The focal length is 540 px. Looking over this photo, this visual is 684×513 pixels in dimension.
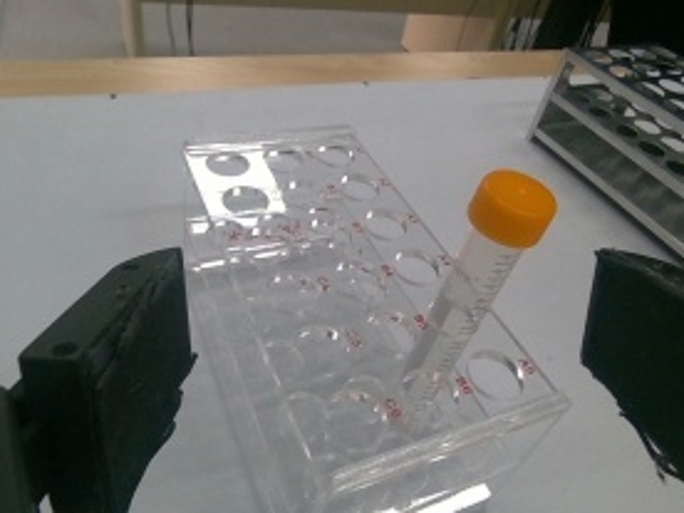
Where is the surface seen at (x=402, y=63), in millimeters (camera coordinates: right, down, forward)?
(61, -194, 547)

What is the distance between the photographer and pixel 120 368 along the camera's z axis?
6.7 cm

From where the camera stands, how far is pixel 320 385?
0.149 m

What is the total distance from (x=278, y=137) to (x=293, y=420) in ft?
0.450

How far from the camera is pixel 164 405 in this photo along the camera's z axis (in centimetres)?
7.9

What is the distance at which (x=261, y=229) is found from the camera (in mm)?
193

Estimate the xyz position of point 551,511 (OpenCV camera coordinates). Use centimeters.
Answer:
(8.1, 9.9, 20.7)

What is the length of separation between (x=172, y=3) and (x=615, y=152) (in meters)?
1.352

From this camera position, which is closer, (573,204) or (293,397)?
(293,397)

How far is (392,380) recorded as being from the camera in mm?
155

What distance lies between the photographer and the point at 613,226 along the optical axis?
36.0cm

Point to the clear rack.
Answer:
(353, 335)

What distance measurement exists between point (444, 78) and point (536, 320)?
12.90 inches

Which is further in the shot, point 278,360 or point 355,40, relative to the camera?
point 355,40

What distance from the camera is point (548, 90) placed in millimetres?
404

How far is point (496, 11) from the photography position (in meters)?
1.717

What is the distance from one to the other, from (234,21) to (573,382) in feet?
7.571

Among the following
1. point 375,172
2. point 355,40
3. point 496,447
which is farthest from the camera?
point 355,40
